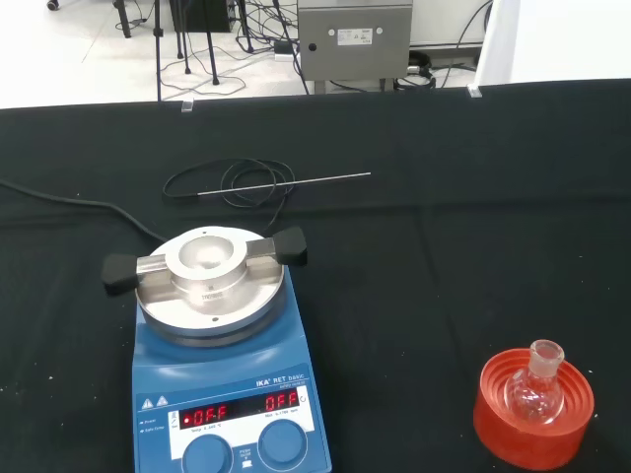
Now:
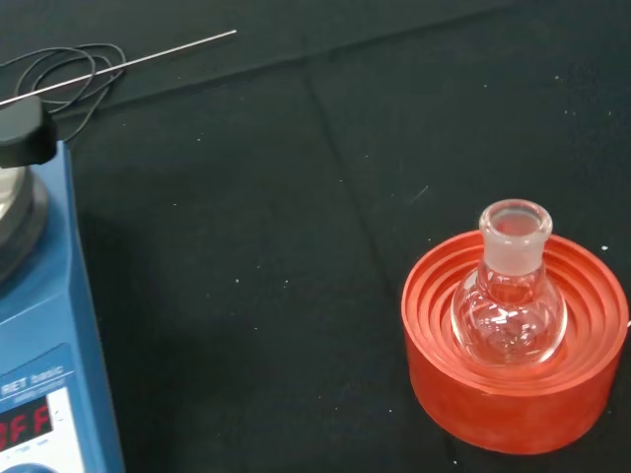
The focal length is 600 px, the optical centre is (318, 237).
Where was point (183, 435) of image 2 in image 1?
[347, 425]
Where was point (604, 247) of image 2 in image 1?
[590, 371]
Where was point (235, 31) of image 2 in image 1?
[370, 172]
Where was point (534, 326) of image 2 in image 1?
[546, 405]
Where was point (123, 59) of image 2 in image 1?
[293, 177]
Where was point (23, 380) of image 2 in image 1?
[283, 377]
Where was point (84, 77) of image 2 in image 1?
[268, 185]
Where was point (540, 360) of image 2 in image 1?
[546, 422]
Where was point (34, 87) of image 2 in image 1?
[232, 184]
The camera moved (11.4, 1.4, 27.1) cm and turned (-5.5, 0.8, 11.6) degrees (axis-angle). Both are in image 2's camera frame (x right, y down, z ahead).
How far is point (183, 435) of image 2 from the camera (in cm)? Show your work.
Match in image 1: (347, 425)
Lens distortion: small
Corrected for the turn = (347, 425) rotated by (5.5, -0.8, -11.6) degrees = (369, 355)
Disparity in x = 369 - 183 = 186 px
Pixels from centre = 369 - 318 = 51 px
Depth = (focal length * move right - pixels from centre * move ahead) / disparity = (600 * 11.4 - 51 * 27.1) / 186 = (6840 - 1382.1) / 186 = 5457.9 / 186 = 29.3 cm
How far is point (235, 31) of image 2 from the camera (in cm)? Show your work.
Match in image 1: (370, 172)
Lens distortion: small
Corrected for the turn = (370, 172) rotated by (5.5, -0.8, -11.6) degrees = (342, 105)
Disparity in x = 342 - 235 = 107 px
Pixels from centre = 342 - 318 = 24 px
Depth = (focal length * move right - pixels from centre * move ahead) / disparity = (600 * 11.4 - 24 * 27.1) / 107 = (6840 - 650.4) / 107 = 6189.6 / 107 = 57.8 cm
